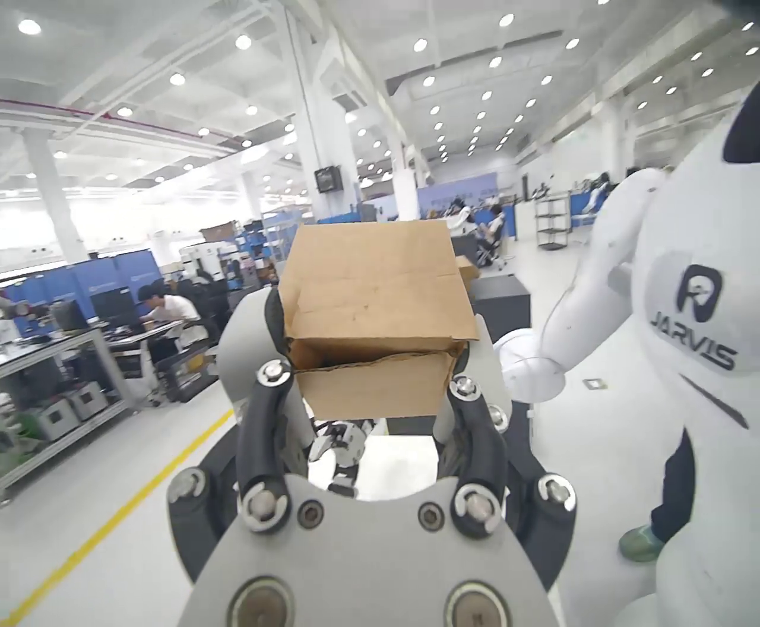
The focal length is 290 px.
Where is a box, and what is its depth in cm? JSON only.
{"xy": [378, 312], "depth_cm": 11.1}
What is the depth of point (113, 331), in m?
2.643
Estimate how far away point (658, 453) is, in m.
1.290
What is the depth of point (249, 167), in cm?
755.6
